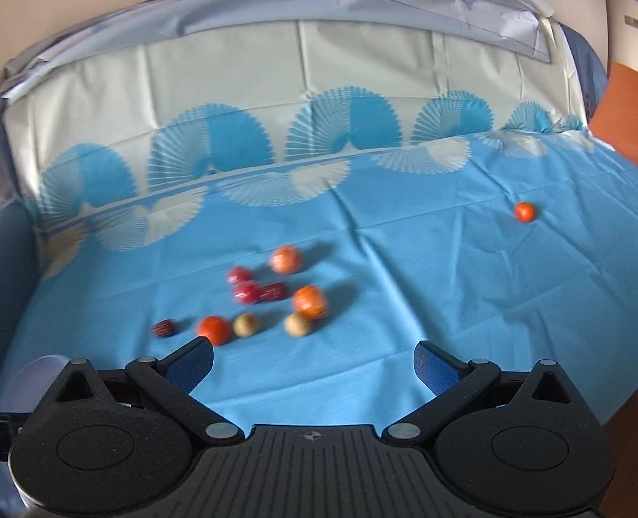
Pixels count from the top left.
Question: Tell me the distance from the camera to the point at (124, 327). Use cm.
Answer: around 36.3 cm

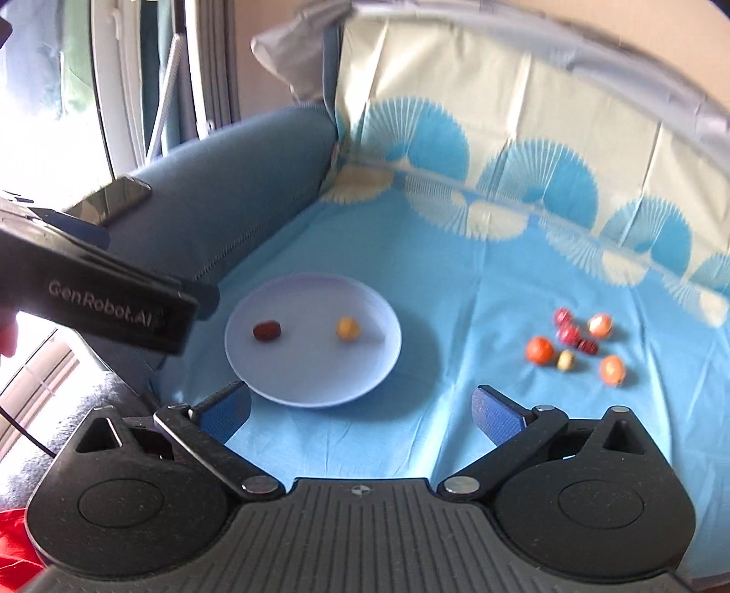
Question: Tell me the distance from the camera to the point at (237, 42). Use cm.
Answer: around 80.6 cm

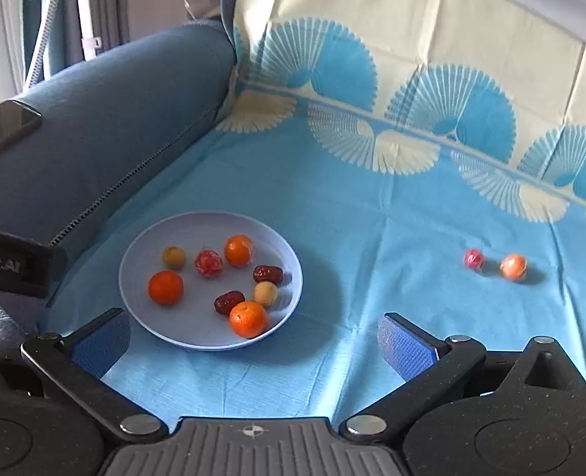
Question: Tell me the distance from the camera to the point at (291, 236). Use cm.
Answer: around 50.6 cm

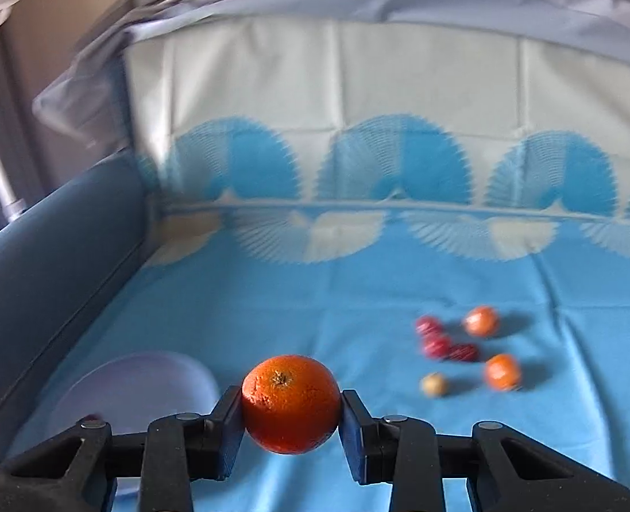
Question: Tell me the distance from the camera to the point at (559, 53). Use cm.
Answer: around 60.7 cm

